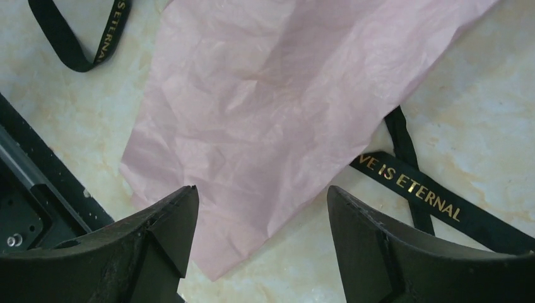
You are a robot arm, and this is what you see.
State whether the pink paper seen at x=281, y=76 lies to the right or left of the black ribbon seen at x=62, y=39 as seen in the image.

Right

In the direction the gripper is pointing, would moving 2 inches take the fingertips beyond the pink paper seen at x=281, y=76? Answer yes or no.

No

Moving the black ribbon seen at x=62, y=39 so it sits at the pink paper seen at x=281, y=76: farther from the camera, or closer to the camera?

Closer

